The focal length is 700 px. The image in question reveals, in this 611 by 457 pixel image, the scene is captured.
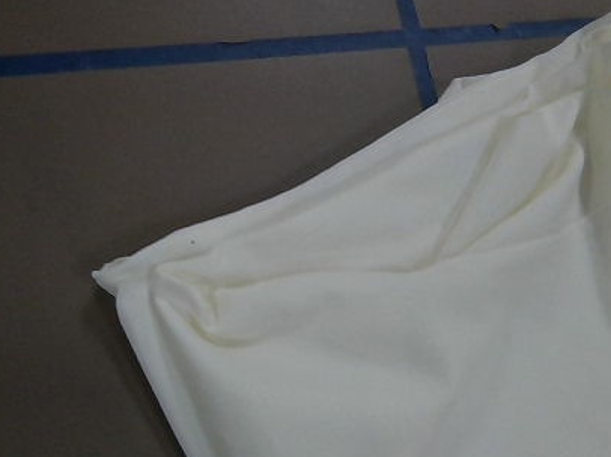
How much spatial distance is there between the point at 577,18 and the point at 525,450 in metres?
0.24

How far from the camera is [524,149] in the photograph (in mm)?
360

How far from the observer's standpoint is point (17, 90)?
0.32 meters

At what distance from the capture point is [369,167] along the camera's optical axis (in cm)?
33.5

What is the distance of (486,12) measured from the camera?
0.39m

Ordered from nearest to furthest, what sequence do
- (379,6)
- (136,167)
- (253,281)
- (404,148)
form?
(253,281)
(136,167)
(404,148)
(379,6)

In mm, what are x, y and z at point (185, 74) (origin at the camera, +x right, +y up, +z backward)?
(-57, 74, -336)

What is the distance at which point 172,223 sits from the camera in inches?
12.44

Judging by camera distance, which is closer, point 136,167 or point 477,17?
point 136,167

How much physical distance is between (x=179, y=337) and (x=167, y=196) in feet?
0.23

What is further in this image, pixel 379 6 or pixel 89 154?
pixel 379 6

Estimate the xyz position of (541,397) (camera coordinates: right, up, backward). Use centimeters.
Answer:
(11.1, -8.0, -33.0)

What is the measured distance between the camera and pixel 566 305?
1.131ft

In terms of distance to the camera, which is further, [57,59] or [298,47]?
[298,47]

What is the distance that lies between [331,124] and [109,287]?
134 mm

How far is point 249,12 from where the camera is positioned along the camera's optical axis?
13.85 inches

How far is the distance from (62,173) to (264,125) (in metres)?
0.10

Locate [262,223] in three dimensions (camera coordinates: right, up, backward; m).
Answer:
(-0.019, 0.002, -0.311)

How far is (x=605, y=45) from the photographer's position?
37.1cm

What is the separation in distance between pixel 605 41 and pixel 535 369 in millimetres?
178

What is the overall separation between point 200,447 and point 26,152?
150mm

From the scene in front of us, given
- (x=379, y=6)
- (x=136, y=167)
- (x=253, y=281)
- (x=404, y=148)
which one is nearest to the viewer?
(x=253, y=281)

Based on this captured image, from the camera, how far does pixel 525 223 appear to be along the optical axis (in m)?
0.35
